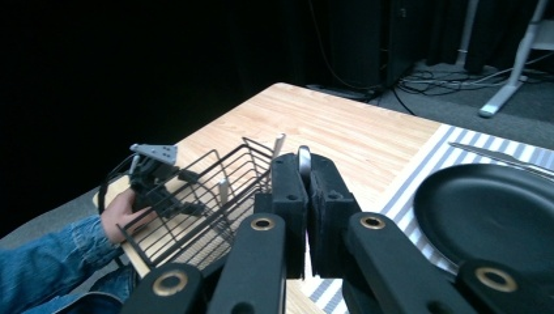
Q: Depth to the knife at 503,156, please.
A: About 0.481 meters
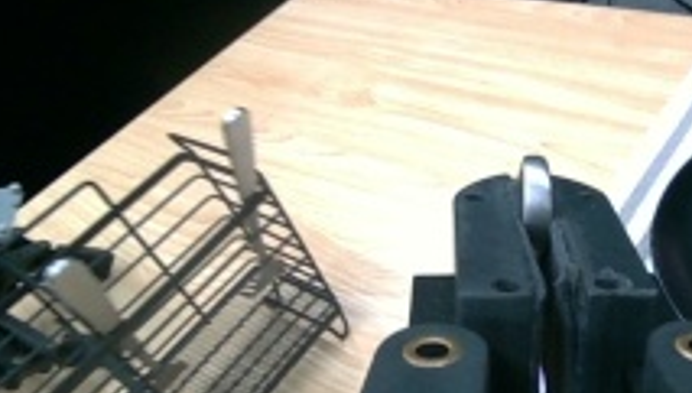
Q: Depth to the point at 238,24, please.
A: About 1.758 meters
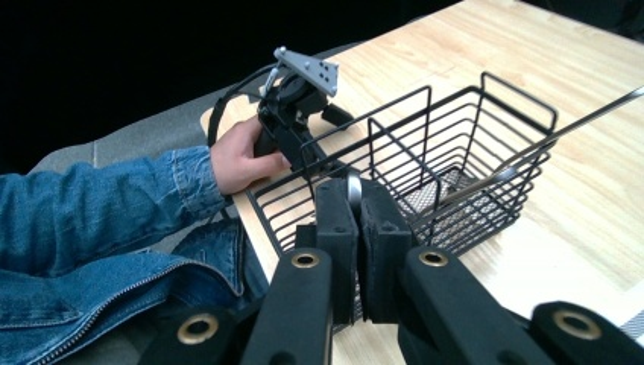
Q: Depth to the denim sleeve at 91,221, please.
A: About 0.346 meters
